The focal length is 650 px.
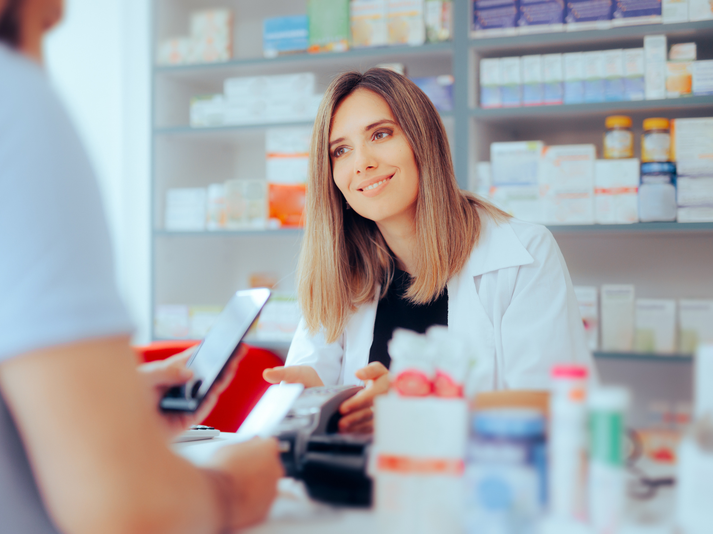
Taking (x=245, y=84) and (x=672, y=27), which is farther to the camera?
(x=245, y=84)

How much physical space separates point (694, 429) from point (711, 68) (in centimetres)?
196

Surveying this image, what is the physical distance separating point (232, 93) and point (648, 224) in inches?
67.5

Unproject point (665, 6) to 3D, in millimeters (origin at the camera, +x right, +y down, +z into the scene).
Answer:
(1039, -877, 2176)

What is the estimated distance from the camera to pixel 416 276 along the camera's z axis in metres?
1.69

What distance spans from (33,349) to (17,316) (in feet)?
0.09

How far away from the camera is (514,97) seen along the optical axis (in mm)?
2346

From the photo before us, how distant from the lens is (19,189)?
0.46m

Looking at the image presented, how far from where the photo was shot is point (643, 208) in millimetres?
2189

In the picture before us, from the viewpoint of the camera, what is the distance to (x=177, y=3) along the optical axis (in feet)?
9.74

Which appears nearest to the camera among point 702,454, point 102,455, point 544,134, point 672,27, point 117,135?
point 102,455

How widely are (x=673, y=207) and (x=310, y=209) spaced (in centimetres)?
125

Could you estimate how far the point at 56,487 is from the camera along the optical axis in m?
0.49

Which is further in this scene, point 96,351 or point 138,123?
point 138,123

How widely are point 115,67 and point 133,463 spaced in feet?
10.3

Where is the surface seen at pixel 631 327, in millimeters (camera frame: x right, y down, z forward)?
(948, 209, 2234)

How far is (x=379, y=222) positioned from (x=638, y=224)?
0.98 meters

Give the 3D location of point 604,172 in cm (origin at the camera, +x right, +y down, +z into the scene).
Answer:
(85, -33, 222)

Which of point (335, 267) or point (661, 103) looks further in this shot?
point (661, 103)

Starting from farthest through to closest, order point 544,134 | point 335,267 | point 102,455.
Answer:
point 544,134 → point 335,267 → point 102,455

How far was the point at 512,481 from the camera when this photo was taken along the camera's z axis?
564 mm

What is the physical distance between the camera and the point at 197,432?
1.15 meters

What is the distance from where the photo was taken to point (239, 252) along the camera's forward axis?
318 cm
